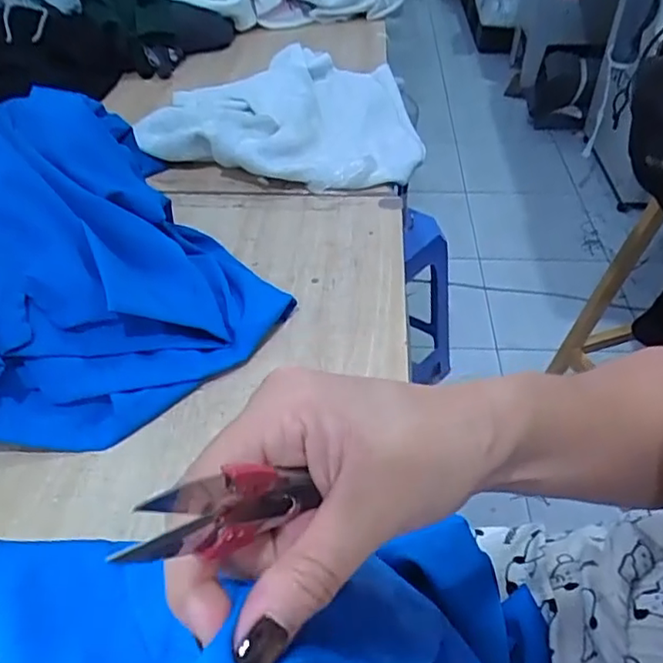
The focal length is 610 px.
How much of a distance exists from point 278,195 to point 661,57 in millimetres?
572

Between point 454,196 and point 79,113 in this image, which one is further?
point 454,196

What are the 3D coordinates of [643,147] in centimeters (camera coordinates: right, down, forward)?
(44.1, -26.0, 86.4)

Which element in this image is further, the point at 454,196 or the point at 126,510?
the point at 454,196

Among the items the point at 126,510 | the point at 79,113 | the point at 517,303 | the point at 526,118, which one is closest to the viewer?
the point at 126,510

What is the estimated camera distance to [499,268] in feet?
5.98

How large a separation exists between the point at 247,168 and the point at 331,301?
0.767 feet

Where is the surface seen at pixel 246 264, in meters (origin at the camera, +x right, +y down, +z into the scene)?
(-0.088, -0.069, 0.634)

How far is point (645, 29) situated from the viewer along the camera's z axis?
151.3 cm

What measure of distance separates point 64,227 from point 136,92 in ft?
1.88

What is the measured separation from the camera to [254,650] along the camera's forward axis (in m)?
0.17

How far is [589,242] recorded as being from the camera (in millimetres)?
1915

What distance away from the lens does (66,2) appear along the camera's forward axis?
92.8cm

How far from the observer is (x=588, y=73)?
2.15m

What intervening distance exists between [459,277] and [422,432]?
160.3 centimetres

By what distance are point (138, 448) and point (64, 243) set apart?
17.6cm

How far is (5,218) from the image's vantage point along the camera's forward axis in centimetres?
48.6

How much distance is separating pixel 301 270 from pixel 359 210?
0.12 metres

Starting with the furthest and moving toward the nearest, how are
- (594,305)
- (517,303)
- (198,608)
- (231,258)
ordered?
(517,303), (594,305), (231,258), (198,608)

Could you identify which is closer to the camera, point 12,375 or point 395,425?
point 395,425

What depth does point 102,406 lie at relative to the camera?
0.48 meters

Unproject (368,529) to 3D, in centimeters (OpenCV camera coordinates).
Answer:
(1.1, 5.8, 17.9)

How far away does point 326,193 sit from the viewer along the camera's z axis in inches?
28.31
